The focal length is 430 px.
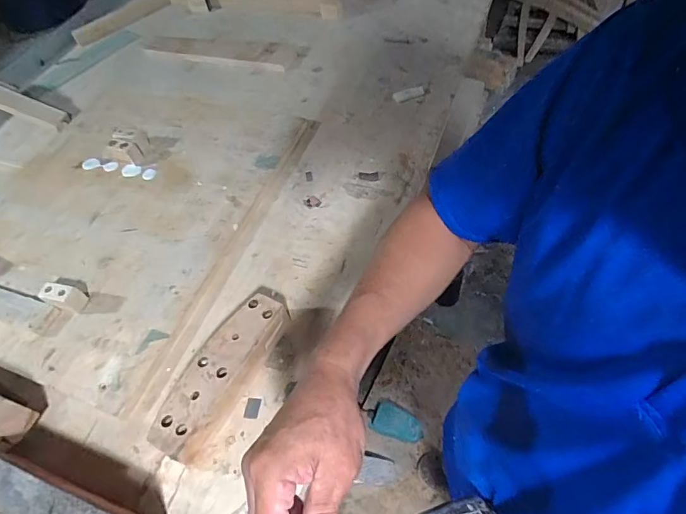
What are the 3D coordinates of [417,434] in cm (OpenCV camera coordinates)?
(22.9, 54.3, 132.9)

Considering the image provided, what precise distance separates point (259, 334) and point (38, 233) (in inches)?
22.15

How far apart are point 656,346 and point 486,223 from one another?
193 mm

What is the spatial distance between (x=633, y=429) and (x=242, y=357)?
492mm

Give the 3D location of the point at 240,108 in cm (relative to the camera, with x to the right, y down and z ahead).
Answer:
(-25.1, -36.7, 107.0)

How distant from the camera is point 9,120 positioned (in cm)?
107.2

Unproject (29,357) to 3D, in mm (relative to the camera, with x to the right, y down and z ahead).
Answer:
(-513, 165, 711)

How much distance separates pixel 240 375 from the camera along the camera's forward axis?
24.24 inches

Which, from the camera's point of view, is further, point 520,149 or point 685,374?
point 520,149

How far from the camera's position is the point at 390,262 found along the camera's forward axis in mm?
411

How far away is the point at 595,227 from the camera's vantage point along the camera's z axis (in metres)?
0.248

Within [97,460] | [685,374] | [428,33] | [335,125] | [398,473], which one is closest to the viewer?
[685,374]

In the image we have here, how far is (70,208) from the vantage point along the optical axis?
0.895 meters

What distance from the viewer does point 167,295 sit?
75.3 cm

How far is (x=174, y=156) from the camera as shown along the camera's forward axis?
0.955 m

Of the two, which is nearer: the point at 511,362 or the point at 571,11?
the point at 511,362

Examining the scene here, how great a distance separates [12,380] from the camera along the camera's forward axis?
2.272ft

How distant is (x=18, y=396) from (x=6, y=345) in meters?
0.101

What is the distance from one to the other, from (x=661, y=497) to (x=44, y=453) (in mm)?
763

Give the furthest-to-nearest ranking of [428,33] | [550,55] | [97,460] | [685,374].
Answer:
1. [550,55]
2. [428,33]
3. [97,460]
4. [685,374]

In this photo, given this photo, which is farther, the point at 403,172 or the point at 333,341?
the point at 403,172

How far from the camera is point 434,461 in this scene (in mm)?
1294

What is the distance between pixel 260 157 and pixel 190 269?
291mm
